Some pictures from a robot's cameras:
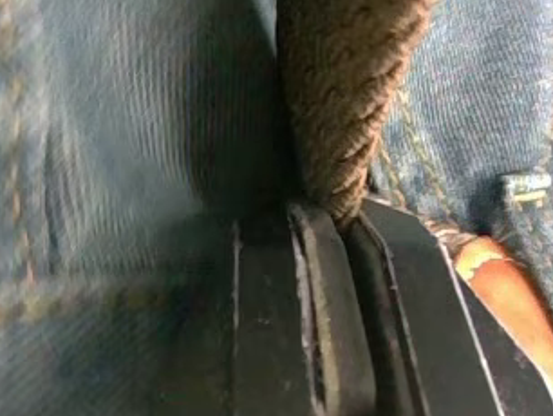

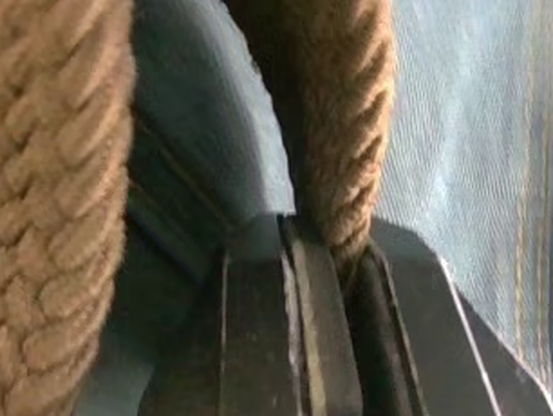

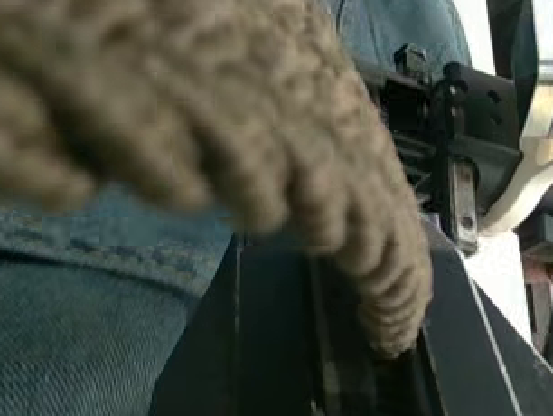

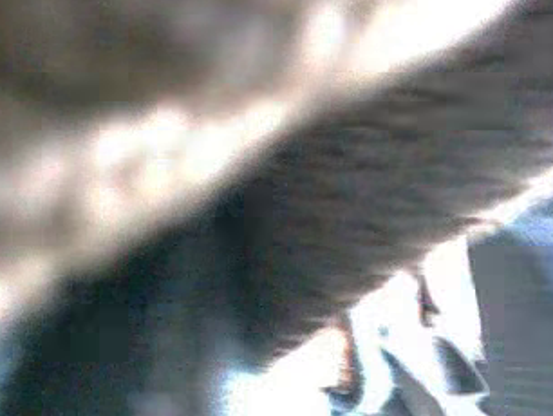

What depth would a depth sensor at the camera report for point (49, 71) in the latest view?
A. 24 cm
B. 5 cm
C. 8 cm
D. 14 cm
B
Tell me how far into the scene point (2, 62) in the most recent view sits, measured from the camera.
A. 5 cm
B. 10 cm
A
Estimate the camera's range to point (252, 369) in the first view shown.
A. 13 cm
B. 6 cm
B
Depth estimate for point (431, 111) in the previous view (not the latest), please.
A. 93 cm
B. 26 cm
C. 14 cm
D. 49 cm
B
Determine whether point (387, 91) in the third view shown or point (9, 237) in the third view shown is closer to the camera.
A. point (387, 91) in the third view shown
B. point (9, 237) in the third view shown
B
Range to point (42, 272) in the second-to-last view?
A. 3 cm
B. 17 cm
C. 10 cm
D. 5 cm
B
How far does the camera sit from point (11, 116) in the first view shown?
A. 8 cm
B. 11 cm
A
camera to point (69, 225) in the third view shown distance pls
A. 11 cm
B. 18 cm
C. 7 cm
B
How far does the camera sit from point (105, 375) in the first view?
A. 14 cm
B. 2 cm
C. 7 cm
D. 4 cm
C
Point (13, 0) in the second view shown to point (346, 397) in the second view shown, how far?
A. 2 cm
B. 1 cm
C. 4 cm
C
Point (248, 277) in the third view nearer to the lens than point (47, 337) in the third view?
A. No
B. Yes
B
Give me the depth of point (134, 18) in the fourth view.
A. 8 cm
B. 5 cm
B
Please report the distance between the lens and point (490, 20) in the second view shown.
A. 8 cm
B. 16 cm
B
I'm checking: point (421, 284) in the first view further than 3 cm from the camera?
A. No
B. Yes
B
